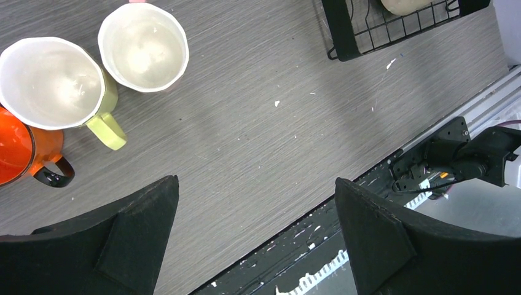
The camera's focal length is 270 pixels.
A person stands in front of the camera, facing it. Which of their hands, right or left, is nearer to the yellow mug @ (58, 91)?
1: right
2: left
1
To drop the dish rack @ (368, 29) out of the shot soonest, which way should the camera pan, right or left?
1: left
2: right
1
